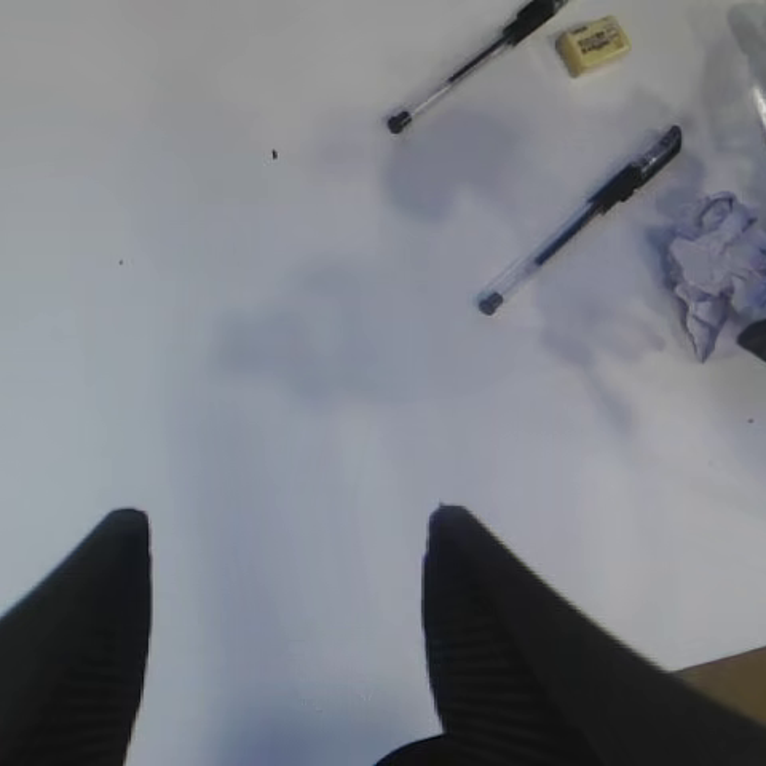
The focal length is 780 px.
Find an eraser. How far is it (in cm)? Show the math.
Pixel: (596, 45)
Edges: (562, 59), (623, 28)
Size in pixels = √((623 − 562)² + (59 − 28)²) = 68 px
True size ≈ 3.7 cm
Distance = focal length × true size / size in pixels = 780 × 3.7 / 68 = 42.4 cm
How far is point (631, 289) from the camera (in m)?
0.40
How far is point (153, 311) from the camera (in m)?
0.34
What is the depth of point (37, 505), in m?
0.32
